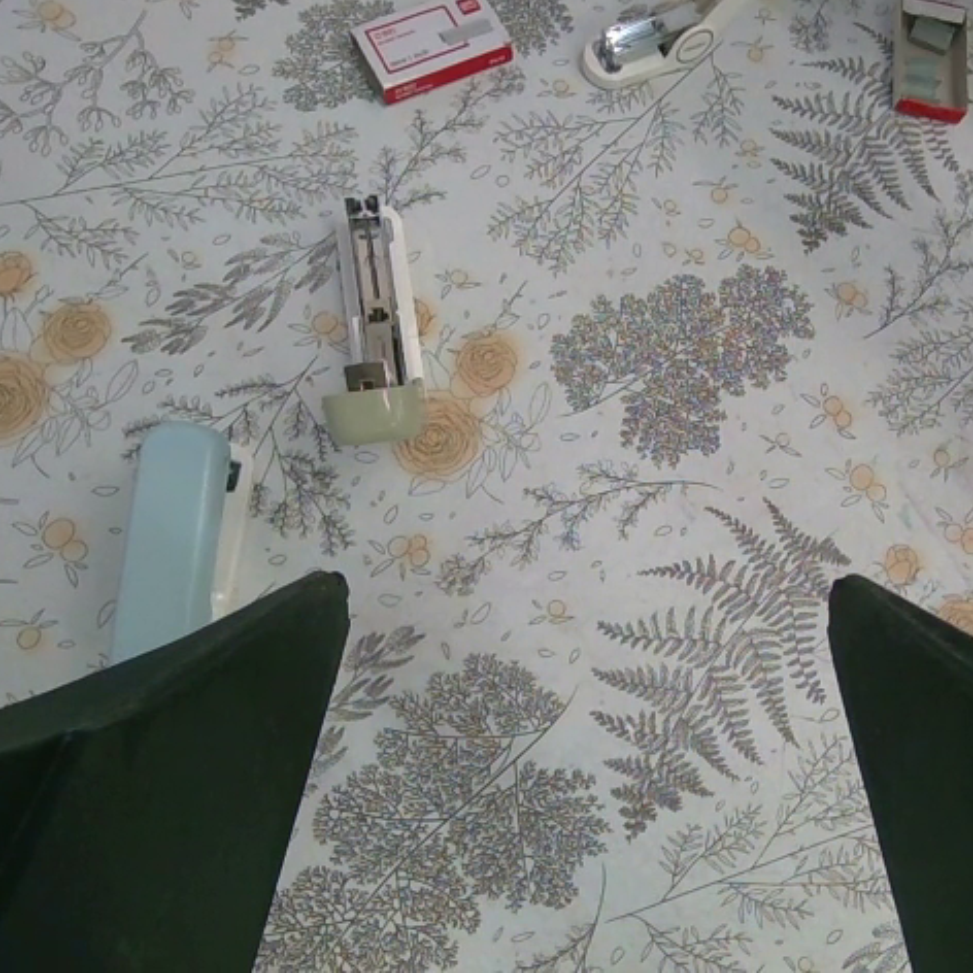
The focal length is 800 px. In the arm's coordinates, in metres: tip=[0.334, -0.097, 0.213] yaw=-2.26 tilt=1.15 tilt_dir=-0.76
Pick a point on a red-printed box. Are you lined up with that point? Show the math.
Red-printed box: pixel (444, 40)
Going straight down, the gripper lands at: (526, 656)
Error right in the image ≈ -0.047 m
Error up in the image ≈ 0.289 m
Image right, in the arm's axes = (cos(yaw), sin(yaw)) = (cos(-2.26), sin(-2.26)) = (-0.636, -0.772)
Image up, in the arm's axes = (-sin(yaw), cos(yaw)) = (0.772, -0.636)
Move = error right * image right + error up * image up = -0.047 * (-0.636, -0.772) + 0.289 * (0.772, -0.636) = (0.253, -0.148) m
Target = tip + move = (0.334, -0.097) + (0.253, -0.148) = (0.587, -0.245) m
Distance to move = sqrt(0.253^2 + (-0.148)^2) = 0.293 m
Lined up (within 0.02 m)? 0.293 >= 0.02, so no
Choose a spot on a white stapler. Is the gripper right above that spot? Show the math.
White stapler: pixel (635, 50)
Going straight down, the gripper lands at: (526, 656)
Error right in the image ≈ 0.047 m
Error up in the image ≈ 0.294 m
Image right, in the arm's axes = (cos(yaw), sin(yaw)) = (cos(-2.26), sin(-2.26)) = (-0.636, -0.772)
Image up, in the arm's axes = (-sin(yaw), cos(yaw)) = (0.772, -0.636)
Move = error right * image right + error up * image up = 0.047 * (-0.636, -0.772) + 0.294 * (0.772, -0.636) = (0.197, -0.223) m
Target = tip + move = (0.334, -0.097) + (0.197, -0.223) = (0.531, -0.320) m
Distance to move = sqrt(0.197^2 + (-0.223)^2) = 0.298 m
Lined up (within 0.02 m)? 0.298 >= 0.02, so no
